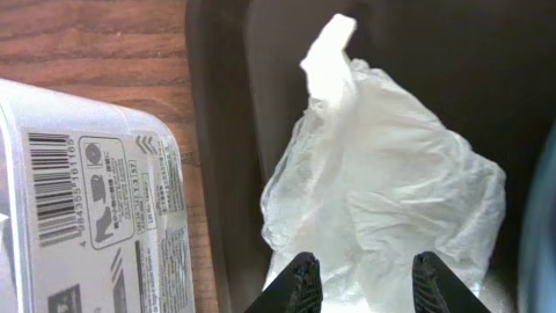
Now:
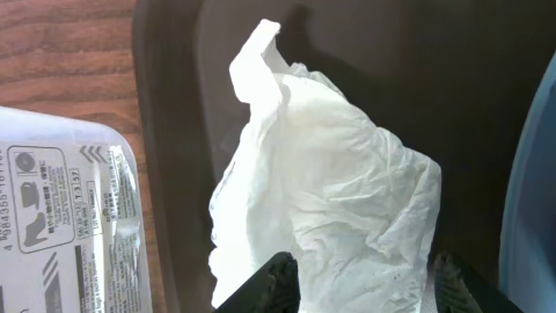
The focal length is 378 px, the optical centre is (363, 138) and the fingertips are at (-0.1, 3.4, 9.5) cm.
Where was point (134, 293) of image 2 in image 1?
[182, 289]
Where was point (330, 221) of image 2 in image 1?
[396, 223]
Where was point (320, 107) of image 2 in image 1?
[392, 106]
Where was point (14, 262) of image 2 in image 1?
[88, 259]
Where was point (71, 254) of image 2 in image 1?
[132, 249]
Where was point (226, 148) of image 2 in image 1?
[271, 141]
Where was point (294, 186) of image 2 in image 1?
[361, 185]
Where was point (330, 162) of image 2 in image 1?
[402, 164]
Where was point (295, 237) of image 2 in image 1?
[357, 237]
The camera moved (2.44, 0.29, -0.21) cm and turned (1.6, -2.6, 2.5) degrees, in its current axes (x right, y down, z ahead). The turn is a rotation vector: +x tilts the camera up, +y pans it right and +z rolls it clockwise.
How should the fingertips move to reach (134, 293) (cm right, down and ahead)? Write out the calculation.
In image 1: (182, 289)
Lens distortion: small
With the camera's turn undone = (182, 289) rotated by (-1.6, 2.6, -2.5) degrees = (208, 306)
Parallax in x = 208 − 134 = 74 px
Pixels from centre = 208 − 363 = -155 px
Depth = (focal length × move right − pixels from centre × move ahead) / parallax = (378 × 2.44 − (-155) × (-0.21)) / 74 = (922.32 − 32.55) / 74 = 889.77 / 74 = 12.0 cm
Right of the camera ≈ -7.4 cm
Down from the camera ≈ 5.0 cm
From the fingertips = (right, down, depth) − fingertips = (-7.4, 5.0, 12.0) − (-0.1, 3.4, 9.5) = (-7.3, 1.6, 2.5) cm
Would the fingertips close on that exact spot? no
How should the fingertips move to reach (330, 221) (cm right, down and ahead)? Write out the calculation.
In image 1: (396, 223)
Lens distortion: small
With the camera's turn undone = (396, 223) rotated by (-1.6, 2.6, -2.5) degrees = (418, 233)
Parallax in x = 418 − 330 = 88 px
Pixels from centre = 418 − 363 = 55 px
Depth = (focal length × move right − pixels from centre × move ahead) / parallax = (378 × 2.44 − 55 × (-0.21)) / 88 = (922.32 − (-11.55)) / 88 = 933.87 / 88 = 10.6 cm
Right of the camera = (x − centre x) × depth / focal length = (330 − 363) × 10.6 / 378 = -0.9 cm
Down from the camera = (y − centre y) × depth / focal length = (221 − 138) × 10.6 / 378 = 2.3 cm
From the fingertips = (right, down, depth) − fingertips = (-0.9, 2.3, 10.6) − (-0.1, 3.4, 9.5) = (-0.8, -1.1, 1.1) cm
Would the fingertips close on that exact spot? maybe
